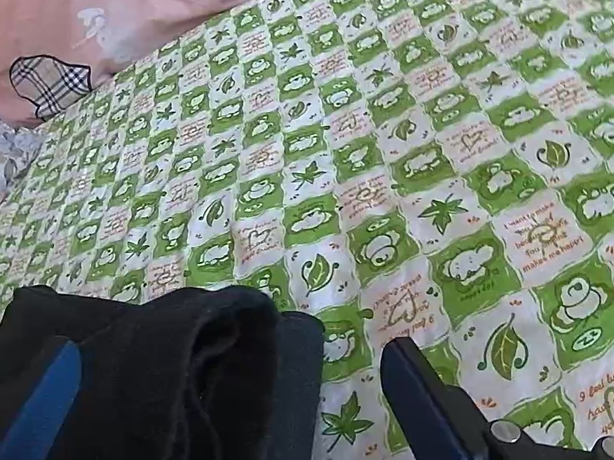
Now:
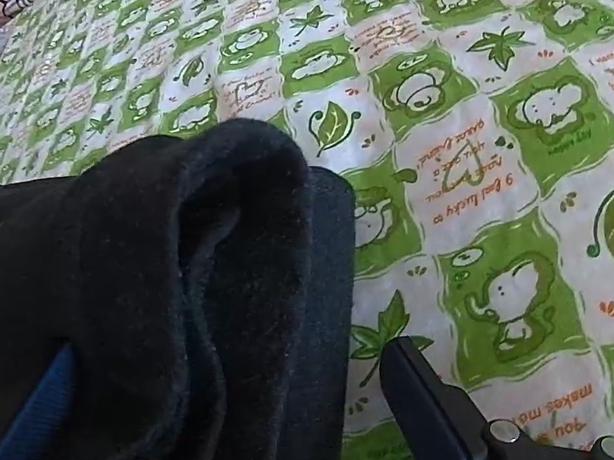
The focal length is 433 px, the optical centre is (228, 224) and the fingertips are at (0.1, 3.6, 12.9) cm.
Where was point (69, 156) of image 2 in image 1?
[110, 272]
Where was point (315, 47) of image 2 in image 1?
[310, 203]
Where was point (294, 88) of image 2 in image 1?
[293, 240]
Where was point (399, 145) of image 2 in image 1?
[363, 291]
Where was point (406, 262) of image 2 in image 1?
[361, 373]
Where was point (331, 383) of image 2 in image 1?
[301, 449]
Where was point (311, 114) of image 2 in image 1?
[303, 263]
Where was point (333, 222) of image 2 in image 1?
[304, 350]
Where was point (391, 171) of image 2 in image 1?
[356, 310]
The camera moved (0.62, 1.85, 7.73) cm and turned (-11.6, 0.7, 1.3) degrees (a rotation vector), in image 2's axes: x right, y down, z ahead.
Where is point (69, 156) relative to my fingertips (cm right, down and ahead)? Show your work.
In image 1: (110, 272)
Lens distortion: too large to triangulate
Depth ≈ 29.7 cm
Right of the camera ≈ -11.6 cm
Down from the camera ≈ -5.0 cm
Offset = (right, down, depth) - fingertips = (-11.6, -5.0, 29.7) - (0.1, 3.6, 12.9) = (-11.7, -8.6, 16.8) cm
Would the fingertips close on that exact spot? no
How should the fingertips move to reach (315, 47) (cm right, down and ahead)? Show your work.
In image 1: (310, 203)
Lens distortion: too large to triangulate
Depth ≈ 21.5 cm
Right of the camera ≈ 4.7 cm
Down from the camera ≈ -9.5 cm
Offset = (right, down, depth) - fingertips = (4.7, -9.5, 21.5) - (0.1, 3.6, 12.9) = (4.6, -13.1, 8.6) cm
Would the fingertips close on that exact spot? no
